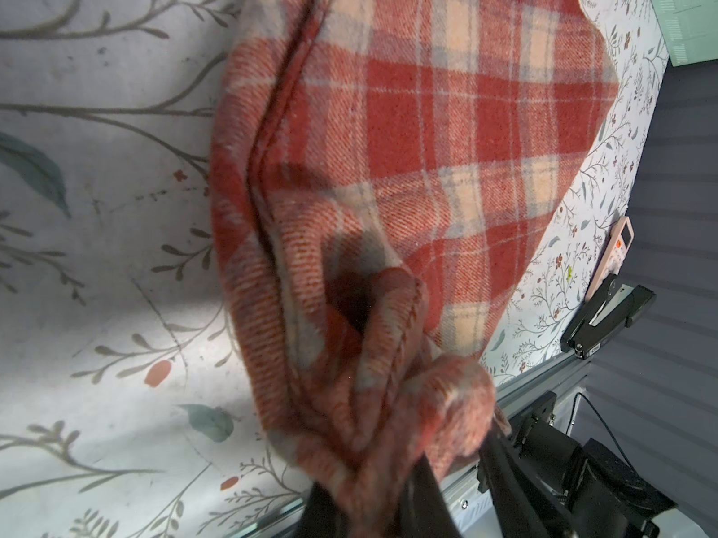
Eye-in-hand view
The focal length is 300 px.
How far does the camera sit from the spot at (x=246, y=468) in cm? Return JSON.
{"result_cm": 15.6}
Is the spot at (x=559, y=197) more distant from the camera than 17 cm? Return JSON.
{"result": true}
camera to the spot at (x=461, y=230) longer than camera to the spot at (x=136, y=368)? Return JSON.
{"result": true}
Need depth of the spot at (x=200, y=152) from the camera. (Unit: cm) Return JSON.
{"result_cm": 11.3}
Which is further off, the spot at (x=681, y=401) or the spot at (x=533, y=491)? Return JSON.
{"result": "spot at (x=681, y=401)"}
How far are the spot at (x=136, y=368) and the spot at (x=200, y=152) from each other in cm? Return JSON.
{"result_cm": 8.0}
